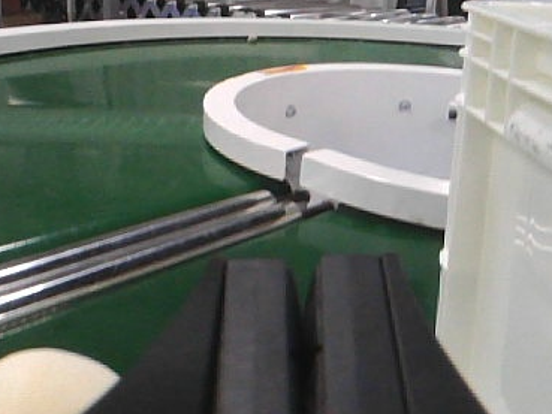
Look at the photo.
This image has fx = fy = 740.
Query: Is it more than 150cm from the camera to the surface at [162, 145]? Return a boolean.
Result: False
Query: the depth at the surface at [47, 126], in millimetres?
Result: Approximately 906mm.
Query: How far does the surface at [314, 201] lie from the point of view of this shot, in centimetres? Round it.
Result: That's 70cm.
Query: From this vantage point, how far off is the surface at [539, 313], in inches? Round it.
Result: The depth is 13in.
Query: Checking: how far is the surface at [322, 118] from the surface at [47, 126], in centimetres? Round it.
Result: The distance is about 42cm.
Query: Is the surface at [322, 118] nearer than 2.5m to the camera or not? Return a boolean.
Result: True
